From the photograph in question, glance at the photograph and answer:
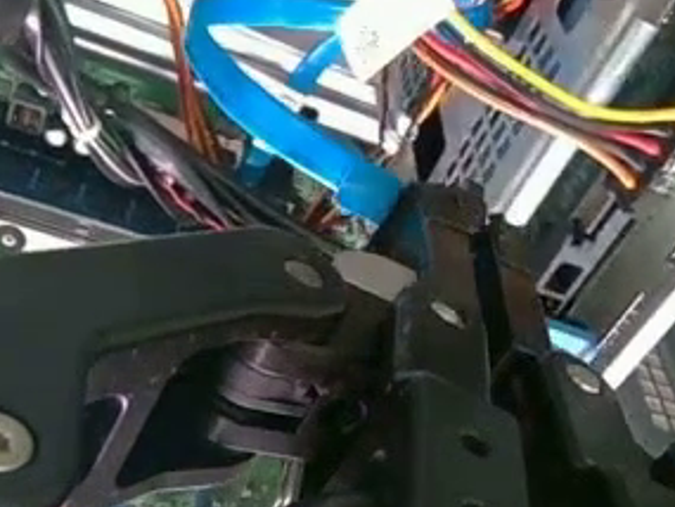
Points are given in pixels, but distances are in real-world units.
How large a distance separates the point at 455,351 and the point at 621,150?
0.070 metres

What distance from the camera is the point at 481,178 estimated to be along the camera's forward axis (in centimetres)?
20.8

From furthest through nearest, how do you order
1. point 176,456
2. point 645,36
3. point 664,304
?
point 664,304 → point 645,36 → point 176,456

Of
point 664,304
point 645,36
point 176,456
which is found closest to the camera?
point 176,456

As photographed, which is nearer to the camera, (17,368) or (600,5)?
(17,368)

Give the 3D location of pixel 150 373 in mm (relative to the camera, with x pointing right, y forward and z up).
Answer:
(-18, 93, -12)

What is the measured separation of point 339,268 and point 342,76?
8.23 inches

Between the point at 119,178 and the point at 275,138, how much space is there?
107mm

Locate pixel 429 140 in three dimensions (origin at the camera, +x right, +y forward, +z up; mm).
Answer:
(25, 250, 30)

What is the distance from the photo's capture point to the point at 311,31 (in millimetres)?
315

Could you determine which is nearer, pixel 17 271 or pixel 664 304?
pixel 17 271

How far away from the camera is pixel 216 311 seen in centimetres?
9.8

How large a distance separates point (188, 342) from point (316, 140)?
7.9 centimetres

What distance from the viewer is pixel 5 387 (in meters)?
0.075

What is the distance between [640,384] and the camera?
256 mm

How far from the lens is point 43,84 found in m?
0.237

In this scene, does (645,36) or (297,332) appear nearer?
(297,332)

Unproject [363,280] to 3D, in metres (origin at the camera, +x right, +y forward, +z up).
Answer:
(0.004, 0.124, -0.004)

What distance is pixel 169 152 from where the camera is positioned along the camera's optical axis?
262 millimetres

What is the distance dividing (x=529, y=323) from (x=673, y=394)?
0.146 m

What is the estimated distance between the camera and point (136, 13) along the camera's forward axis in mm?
307

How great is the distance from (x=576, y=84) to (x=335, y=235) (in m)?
0.114

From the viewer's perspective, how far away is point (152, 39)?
312 millimetres
